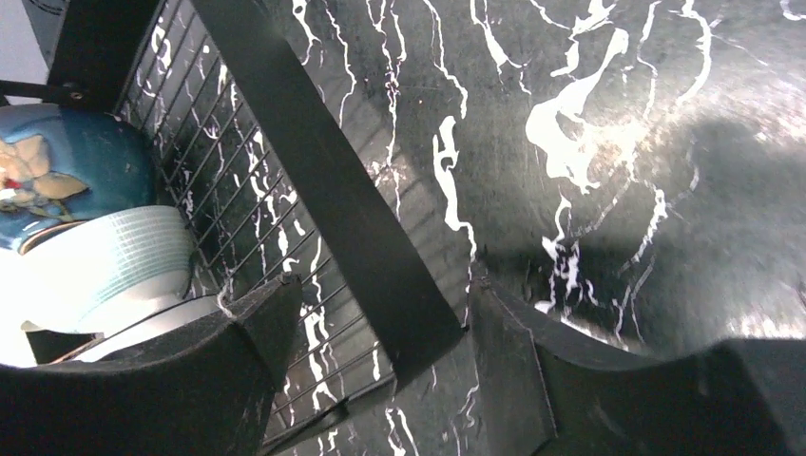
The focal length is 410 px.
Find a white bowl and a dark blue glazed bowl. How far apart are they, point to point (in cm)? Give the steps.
White bowl: pixel (107, 273), depth ≈ 24.1 cm
Dark blue glazed bowl: pixel (76, 168), depth ≈ 25.1 cm
Offset in the image plane ≈ 6.9 cm
Depth offset = 25.1 - 24.1 = 1.0 cm
Straight-line distance = √(offset in the image plane² + depth offset²) = √(6.9² + 1.0²) = 7.0 cm
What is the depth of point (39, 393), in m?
0.04
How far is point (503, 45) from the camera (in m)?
0.17
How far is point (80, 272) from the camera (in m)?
0.24
